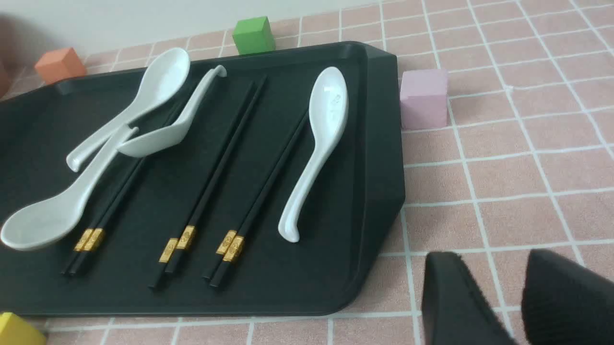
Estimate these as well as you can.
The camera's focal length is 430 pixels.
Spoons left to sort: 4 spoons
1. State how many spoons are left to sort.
4 spoons
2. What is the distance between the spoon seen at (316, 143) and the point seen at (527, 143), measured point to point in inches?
6.5 inches
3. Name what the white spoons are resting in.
a black tray
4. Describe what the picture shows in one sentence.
A black tray holding white spoons and black chopsticks sits on a pinkish tiled surface with colored blocks around it.
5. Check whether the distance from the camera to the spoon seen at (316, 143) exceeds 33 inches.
no
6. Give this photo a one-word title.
Utensils
